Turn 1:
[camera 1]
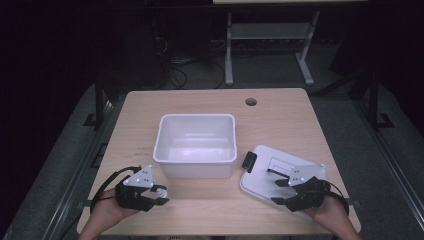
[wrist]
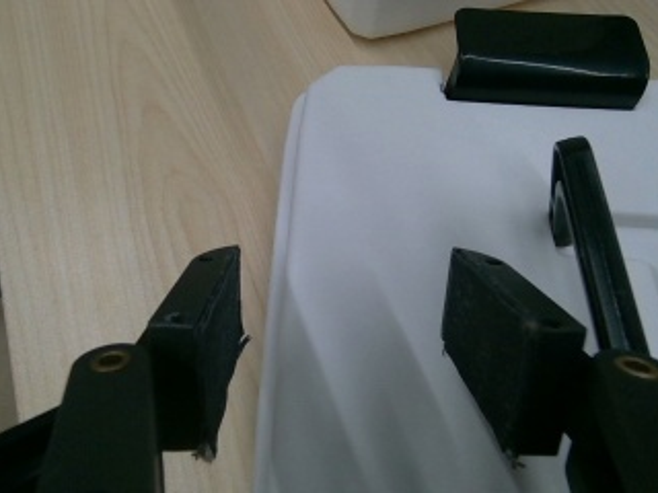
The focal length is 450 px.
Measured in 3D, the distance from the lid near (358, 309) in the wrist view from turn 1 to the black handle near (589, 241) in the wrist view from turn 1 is 0.059 m.
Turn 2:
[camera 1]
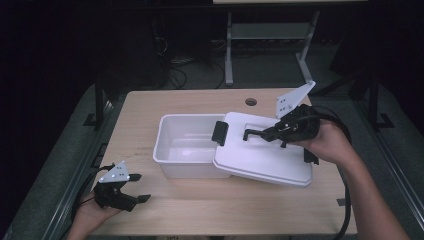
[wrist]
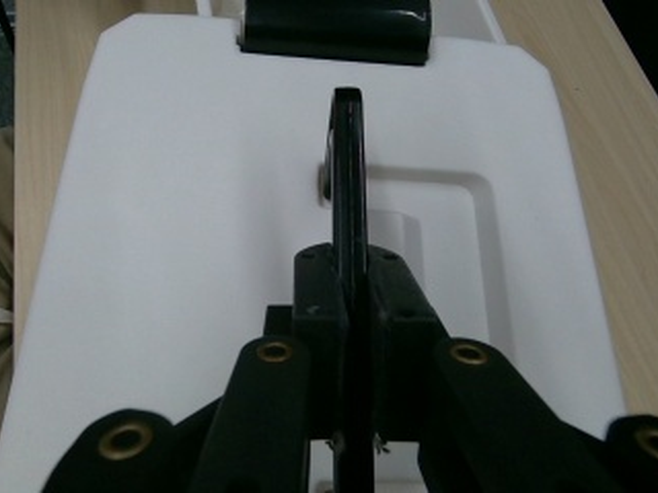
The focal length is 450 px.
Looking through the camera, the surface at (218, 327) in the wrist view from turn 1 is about 0.081 m away.
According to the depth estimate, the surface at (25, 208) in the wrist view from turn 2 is 0.318 m from the camera.
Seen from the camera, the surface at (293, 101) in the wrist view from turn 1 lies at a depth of 0.195 m.
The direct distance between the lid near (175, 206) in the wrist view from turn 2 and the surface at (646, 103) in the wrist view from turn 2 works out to 0.512 m.
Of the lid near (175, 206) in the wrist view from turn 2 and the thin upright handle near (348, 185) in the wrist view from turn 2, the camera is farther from the lid.
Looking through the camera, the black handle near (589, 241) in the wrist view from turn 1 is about 0.097 m away.
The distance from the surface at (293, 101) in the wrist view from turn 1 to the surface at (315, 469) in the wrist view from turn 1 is 0.146 m.
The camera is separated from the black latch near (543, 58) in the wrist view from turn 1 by 0.159 m.
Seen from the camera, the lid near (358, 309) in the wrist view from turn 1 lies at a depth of 0.129 m.
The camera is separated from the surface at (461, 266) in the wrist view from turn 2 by 0.137 m.
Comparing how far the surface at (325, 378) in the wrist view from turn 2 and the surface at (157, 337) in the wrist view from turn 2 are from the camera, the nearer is the surface at (325, 378) in the wrist view from turn 2.
